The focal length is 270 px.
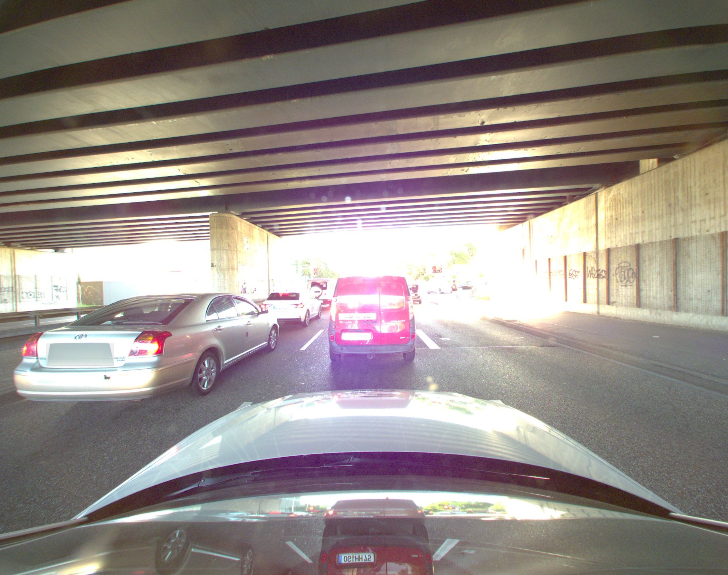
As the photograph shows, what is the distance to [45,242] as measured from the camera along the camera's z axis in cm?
1982

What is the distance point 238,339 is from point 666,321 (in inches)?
445

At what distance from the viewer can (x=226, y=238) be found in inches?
490

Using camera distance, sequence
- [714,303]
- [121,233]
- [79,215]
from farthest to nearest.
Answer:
[121,233]
[79,215]
[714,303]

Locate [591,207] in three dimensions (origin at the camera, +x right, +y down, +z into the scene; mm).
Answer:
(8534, -2964, 10442)

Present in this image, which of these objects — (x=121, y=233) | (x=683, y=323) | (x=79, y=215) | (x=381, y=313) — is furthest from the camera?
(x=121, y=233)

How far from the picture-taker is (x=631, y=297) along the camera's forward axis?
894cm

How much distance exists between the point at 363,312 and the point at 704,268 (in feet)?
29.1

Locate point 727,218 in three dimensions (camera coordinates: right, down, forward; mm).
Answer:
(8512, -1575, 6460)

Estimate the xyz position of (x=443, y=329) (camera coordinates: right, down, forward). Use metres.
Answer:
(2.52, 1.46, 9.27)

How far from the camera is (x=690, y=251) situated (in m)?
7.21

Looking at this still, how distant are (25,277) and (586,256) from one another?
1406 inches

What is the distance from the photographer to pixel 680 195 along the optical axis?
7.44 m

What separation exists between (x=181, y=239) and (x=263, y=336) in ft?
63.6

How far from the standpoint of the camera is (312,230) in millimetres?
18739

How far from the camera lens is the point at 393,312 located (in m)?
5.20

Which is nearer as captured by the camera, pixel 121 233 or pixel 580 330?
pixel 580 330

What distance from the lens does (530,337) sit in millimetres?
7693

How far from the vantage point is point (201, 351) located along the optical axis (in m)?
3.73

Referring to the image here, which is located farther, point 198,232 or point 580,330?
point 198,232

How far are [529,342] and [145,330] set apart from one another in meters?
7.88

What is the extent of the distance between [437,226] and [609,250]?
998 cm

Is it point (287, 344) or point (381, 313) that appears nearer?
point (381, 313)
